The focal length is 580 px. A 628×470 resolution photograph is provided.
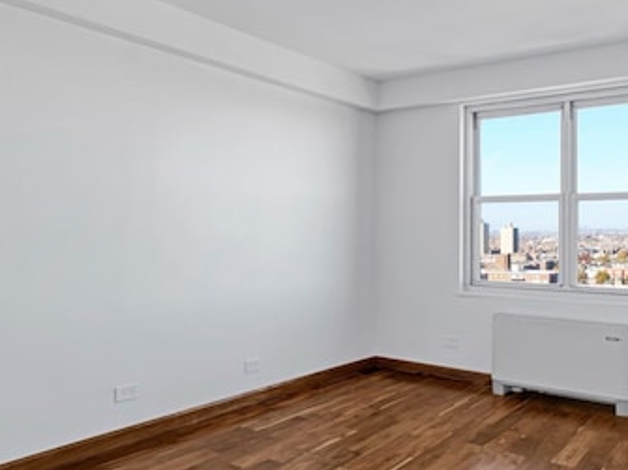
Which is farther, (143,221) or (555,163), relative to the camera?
(555,163)

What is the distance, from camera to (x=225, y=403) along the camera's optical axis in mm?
4354

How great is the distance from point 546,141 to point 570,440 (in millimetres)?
2596

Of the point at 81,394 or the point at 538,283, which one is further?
the point at 538,283

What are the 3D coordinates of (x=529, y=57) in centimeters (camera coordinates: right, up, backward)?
(177, 146, -460)

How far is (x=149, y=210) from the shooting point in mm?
3969

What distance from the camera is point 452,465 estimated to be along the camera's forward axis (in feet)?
10.5

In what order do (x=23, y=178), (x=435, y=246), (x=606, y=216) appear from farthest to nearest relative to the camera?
(x=435, y=246) → (x=606, y=216) → (x=23, y=178)

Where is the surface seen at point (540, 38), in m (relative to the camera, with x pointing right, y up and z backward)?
(1.69, 1.46, -4.16)

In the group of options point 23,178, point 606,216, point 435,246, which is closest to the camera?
point 23,178

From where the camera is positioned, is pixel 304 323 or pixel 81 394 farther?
pixel 304 323

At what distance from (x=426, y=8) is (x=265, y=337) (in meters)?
2.73

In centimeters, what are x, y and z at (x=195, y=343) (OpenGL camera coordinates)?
(-81, -78, -422)

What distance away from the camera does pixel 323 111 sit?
5295 millimetres

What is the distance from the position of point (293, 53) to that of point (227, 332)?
2.28m

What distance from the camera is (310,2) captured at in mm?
3759

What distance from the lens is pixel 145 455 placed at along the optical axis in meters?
3.59

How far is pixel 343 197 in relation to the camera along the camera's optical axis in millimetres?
5494

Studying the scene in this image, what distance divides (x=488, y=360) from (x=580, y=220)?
1.46m

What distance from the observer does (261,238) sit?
4.71m

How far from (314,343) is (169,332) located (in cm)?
149

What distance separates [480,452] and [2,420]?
2658mm

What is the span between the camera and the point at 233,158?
452 cm
